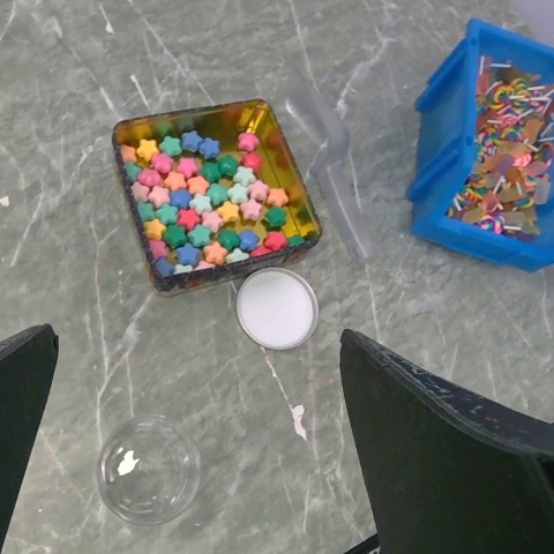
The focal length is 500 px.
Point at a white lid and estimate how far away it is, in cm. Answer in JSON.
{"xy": [276, 297], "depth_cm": 51.3}
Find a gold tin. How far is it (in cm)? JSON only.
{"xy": [225, 120], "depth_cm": 54.1}
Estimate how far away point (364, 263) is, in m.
0.545
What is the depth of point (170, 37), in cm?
59.9
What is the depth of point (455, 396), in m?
0.092
